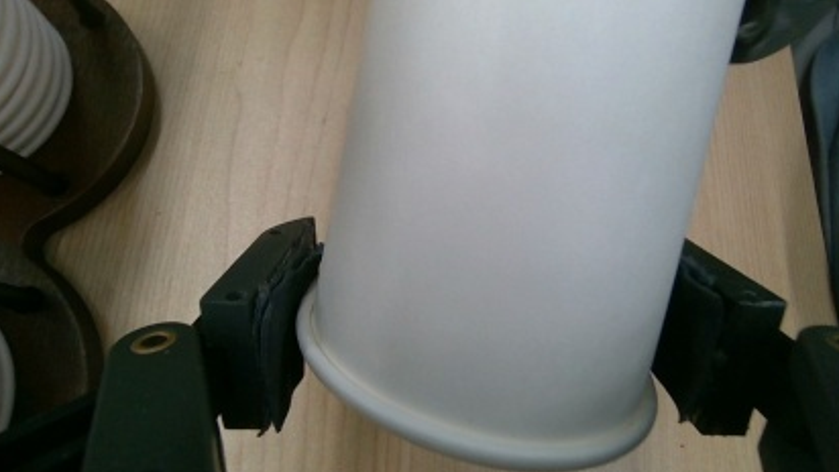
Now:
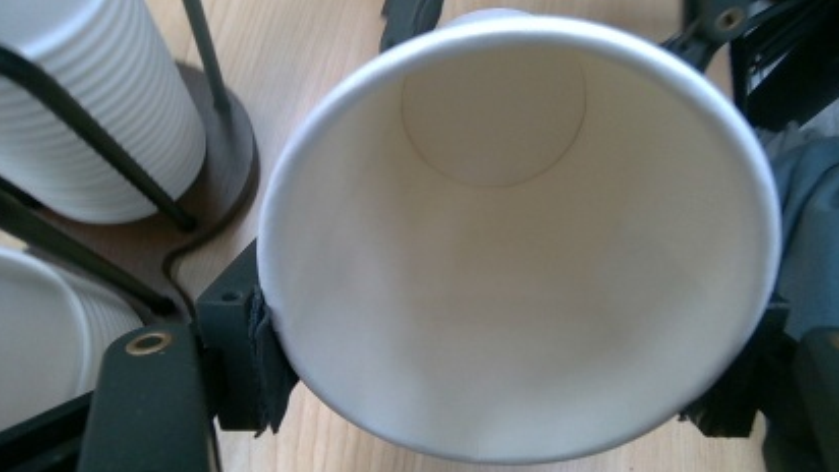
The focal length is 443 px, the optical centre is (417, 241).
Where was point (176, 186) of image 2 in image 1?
[31, 133]
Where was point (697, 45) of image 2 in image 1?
moved
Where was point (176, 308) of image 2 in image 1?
[47, 301]
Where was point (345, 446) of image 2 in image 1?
[303, 458]
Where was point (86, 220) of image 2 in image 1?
out of view
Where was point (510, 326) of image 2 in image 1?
[494, 289]
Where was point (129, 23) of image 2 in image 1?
out of view
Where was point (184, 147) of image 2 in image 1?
[19, 74]
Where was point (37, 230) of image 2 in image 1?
out of view
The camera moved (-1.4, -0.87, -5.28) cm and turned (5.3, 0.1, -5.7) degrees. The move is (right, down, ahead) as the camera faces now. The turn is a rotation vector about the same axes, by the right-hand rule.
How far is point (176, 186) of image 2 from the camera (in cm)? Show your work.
Match in image 1: (31, 133)
Lens distortion: small
With the camera's turn undone = (31, 133) rotated by (-5.3, -0.1, 5.7) degrees = (48, 139)
Parallax in x = 48 - 176 = -128 px
Pixels from centre = 48 - 417 = -369 px
Depth = (focal length * move right - pixels from centre * move ahead) / parallax = (443 * (-1.4) - (-369) * (-5.28)) / (-128) = (-620.2 - 1948.32) / (-128) = -2568.52 / (-128) = 20.1 cm
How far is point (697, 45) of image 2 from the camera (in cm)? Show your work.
Match in image 1: it moved, so can't triangulate
Depth: about 11.5 cm
